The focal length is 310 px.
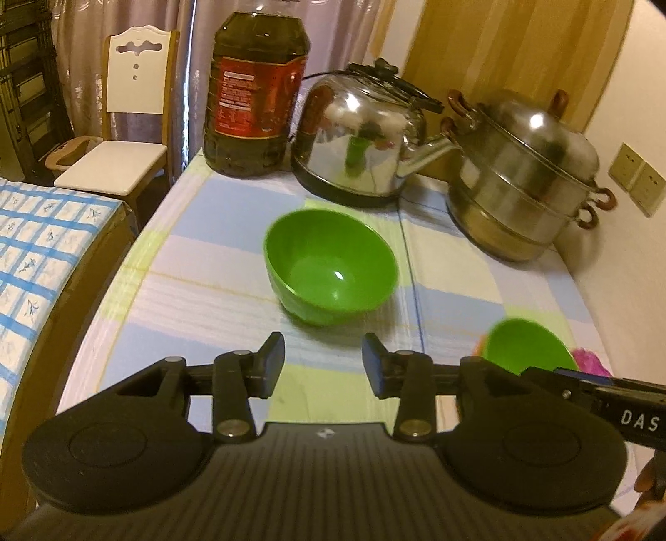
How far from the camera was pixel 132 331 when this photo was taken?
0.285 m

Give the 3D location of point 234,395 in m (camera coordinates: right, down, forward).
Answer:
(-0.024, 0.035, 0.074)

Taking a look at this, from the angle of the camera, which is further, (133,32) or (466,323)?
(133,32)

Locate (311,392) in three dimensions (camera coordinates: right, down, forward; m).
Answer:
(-0.013, 0.132, 0.298)

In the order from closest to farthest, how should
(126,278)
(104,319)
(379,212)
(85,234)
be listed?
1. (104,319)
2. (126,278)
3. (379,212)
4. (85,234)

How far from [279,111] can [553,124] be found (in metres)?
0.455

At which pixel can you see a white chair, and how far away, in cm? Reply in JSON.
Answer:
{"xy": [118, 165], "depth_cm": 99.6}

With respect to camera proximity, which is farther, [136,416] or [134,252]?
[134,252]

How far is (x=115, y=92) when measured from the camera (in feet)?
3.269

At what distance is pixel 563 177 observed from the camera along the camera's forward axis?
1.257 ft

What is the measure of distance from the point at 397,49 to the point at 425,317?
587mm

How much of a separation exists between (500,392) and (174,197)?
49.1 cm

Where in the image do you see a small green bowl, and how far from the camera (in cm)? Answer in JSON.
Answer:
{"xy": [331, 266], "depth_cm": 39.7}

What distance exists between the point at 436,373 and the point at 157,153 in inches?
53.03

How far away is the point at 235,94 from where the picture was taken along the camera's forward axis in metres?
0.403

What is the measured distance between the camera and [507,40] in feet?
1.422

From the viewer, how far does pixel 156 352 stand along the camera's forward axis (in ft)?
0.917

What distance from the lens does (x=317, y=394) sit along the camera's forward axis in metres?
0.298

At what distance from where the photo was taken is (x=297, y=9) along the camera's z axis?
1062 millimetres
